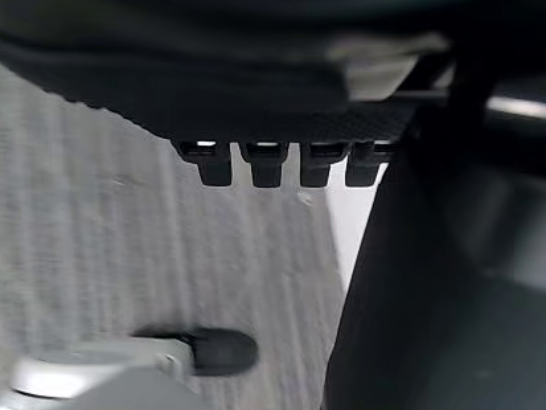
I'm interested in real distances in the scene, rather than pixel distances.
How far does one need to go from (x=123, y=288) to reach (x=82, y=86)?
0.532 m

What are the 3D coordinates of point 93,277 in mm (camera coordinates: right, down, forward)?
(-247, 100, 538)

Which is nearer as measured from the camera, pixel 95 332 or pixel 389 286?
pixel 389 286

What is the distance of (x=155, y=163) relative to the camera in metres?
0.619

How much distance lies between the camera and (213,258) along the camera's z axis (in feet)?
1.974

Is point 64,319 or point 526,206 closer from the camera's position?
point 526,206

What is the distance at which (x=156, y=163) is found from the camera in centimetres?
62.0

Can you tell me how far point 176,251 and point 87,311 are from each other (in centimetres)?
14.4

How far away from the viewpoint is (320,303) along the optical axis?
641 mm

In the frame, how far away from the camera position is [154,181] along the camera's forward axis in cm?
60.9

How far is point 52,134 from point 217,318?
1.157ft

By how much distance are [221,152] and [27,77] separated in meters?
0.066

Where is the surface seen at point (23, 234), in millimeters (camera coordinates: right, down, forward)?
(-331, 41, 528)

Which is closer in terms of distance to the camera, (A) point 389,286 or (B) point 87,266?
(A) point 389,286

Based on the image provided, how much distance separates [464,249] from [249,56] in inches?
1.39

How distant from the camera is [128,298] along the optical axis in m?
0.544

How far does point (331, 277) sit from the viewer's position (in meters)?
0.662

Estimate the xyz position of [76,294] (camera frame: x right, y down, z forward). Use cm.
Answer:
(-26.5, 12.1, 52.4)

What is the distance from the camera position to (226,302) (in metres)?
0.589

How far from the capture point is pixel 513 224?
4.2 cm

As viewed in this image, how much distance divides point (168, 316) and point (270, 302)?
0.158 metres
